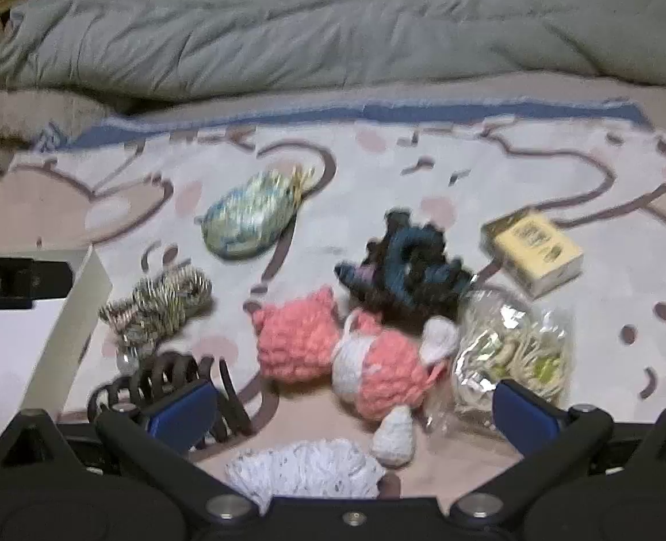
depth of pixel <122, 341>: 28 cm
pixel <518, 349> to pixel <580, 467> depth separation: 16 cm
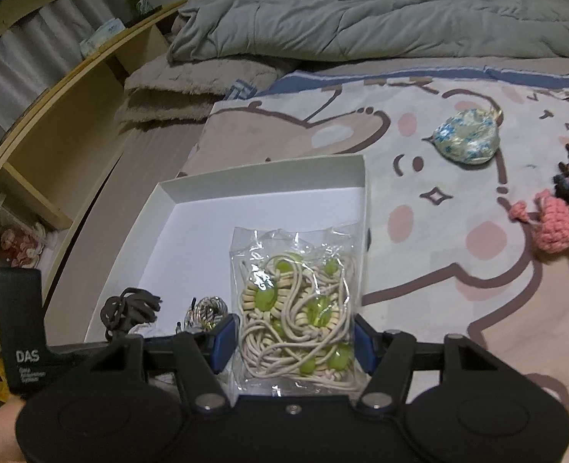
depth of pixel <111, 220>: 53 cm
